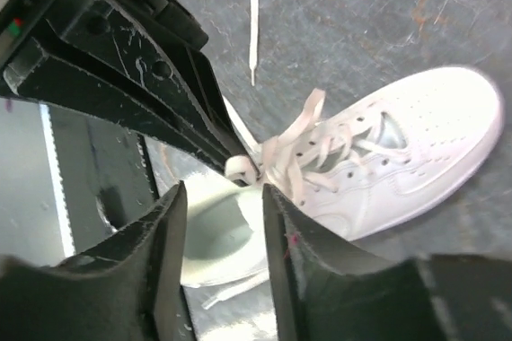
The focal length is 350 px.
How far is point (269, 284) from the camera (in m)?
0.31
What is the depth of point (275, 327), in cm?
30.4
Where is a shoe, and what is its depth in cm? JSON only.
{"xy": [366, 169], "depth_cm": 23.0}
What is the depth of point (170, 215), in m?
0.11
